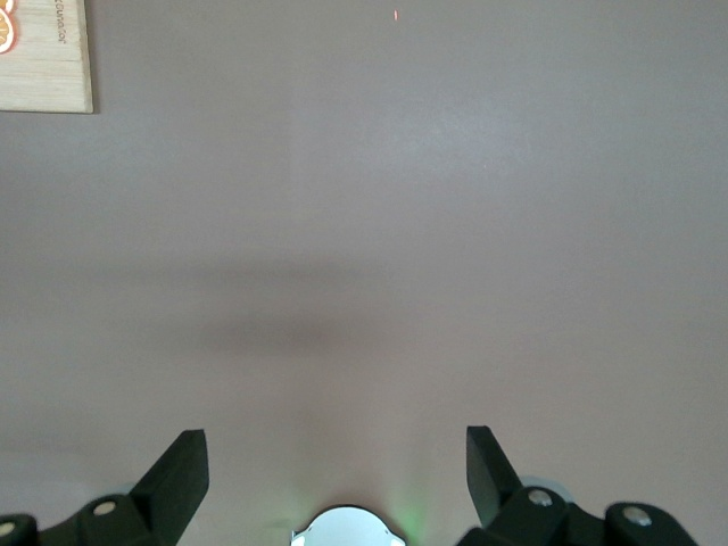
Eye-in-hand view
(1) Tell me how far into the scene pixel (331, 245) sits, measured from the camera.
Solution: 63.8 centimetres
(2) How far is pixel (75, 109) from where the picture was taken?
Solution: 59.5 centimetres
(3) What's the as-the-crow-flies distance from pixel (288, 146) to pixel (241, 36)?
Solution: 15.4 centimetres
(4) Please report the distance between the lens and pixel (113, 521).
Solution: 9.9 centimetres
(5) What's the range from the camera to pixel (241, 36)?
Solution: 58.7 centimetres
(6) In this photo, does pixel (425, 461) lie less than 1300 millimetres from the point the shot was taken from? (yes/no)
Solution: yes
